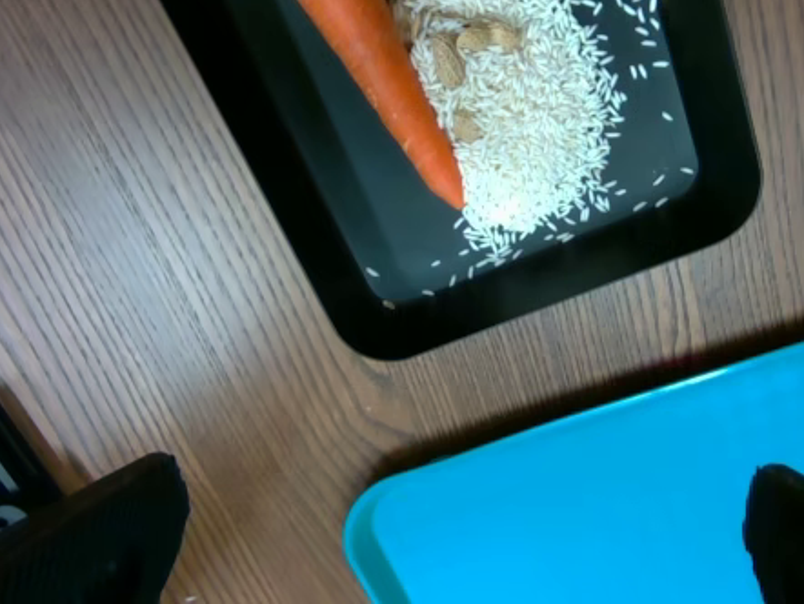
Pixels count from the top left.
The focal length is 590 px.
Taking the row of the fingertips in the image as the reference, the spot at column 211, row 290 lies above it.
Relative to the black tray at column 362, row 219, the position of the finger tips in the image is lower.
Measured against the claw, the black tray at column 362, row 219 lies left.
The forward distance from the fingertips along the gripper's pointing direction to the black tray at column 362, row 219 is 19 centimetres.
